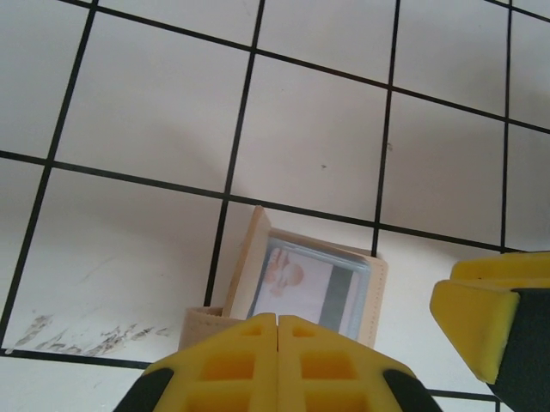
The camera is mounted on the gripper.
**How far is the spot at (389, 239) from where the picture was taken (cm)? A rough figure will do. Say it as you would aloud.**
Twenty-two centimetres

**Where along the depth axis is the spot at (324, 189), counting from the camera (cm)? A rough figure will do. Say it as you would aloud.**
Twenty-two centimetres

**For the spot at (373, 48) and the spot at (390, 360), whose distance to the camera is larger?**
The spot at (373, 48)

**Estimate the camera's range to the spot at (523, 293). [cm] A rough figure will do. Say it as you would aloud.**
Eleven centimetres

**Please compute the straight-line distance between the spot at (373, 48) and the spot at (404, 359). [cm] A rough figure will do. Say it as you would aloud.**
Twenty-one centimetres

**Measure the straight-line distance from the spot at (523, 293) to the spot at (390, 360). [cm] A rough figure will do. Say it as you would aloud.**
Seven centimetres

**The spot at (17, 107) is how far from the camera (cm)? A rough figure will do. Say it as you would aloud.**
Nineteen centimetres

**Guess how far the spot at (404, 359) is from the lens. [cm] A rough figure will do. Say it as you would aloud.**
Twenty-one centimetres

